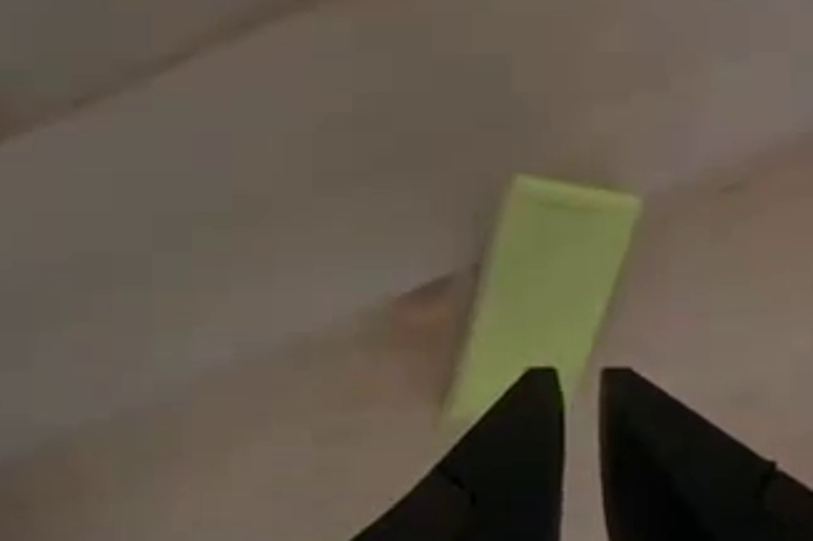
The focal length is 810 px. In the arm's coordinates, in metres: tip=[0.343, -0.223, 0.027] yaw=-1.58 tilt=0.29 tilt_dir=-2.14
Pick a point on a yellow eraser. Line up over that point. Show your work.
Yellow eraser: pixel (544, 292)
Spot straight below the gripper: (526, 286)
Error right in the picture ≈ 0.003 m
Error up in the picture ≈ -0.002 m
Picture right, in the arm's axes = (cos(yaw), sin(yaw)) = (cos(-1.58), sin(-1.58)) = (-0.009, -1.000)
Picture up, in the arm's axes = (-sin(yaw), cos(yaw)) = (1.000, -0.009)
Move = error right × picture right + error up × picture up = 0.003 × (-0.009, -1.000) + (-0.002) × (1.000, -0.009) = (-0.002, -0.003) m
New position = tip + move = (0.343, -0.223) + (-0.002, -0.003) = (0.341, -0.226) m
Distance to move = √((-0.002)² + (-0.003)²) = 0.004 m
Already lined up (within 0.02 m)? 0.004 < 0.02, so yes
